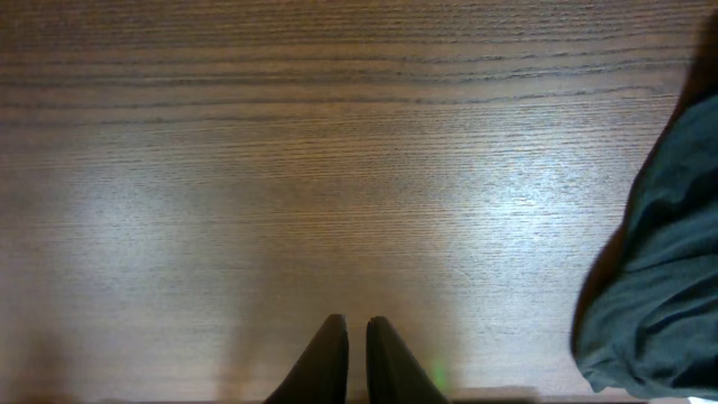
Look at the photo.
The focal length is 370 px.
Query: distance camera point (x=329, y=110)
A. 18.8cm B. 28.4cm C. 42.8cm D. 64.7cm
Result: A. 18.8cm
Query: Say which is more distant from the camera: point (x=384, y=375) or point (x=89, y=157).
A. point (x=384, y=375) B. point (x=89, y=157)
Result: B. point (x=89, y=157)
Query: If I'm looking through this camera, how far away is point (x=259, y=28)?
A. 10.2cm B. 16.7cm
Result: B. 16.7cm
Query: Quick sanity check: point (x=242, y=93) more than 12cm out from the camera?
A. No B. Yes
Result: B. Yes
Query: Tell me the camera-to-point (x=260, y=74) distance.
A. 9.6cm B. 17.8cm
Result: B. 17.8cm
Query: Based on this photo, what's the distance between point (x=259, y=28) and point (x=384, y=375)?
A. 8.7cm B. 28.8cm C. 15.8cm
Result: C. 15.8cm
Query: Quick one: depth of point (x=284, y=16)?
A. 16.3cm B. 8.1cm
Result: A. 16.3cm
